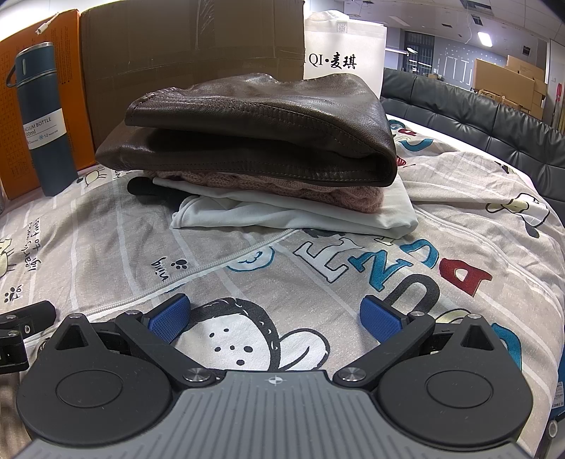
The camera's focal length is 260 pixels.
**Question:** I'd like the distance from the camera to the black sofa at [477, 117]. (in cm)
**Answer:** 98.7 centimeters

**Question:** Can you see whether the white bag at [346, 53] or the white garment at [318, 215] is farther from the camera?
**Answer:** the white bag

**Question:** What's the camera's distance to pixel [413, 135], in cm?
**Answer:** 36.2 centimeters

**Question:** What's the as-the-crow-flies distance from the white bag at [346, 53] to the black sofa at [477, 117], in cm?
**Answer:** 105.7 centimeters

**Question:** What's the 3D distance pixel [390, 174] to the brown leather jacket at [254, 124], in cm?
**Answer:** 9.2 centimeters

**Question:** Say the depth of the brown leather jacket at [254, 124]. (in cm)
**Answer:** 13.5 centimeters

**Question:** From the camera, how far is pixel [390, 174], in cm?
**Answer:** 15.7 centimeters

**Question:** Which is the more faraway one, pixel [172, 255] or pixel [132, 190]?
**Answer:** pixel [132, 190]

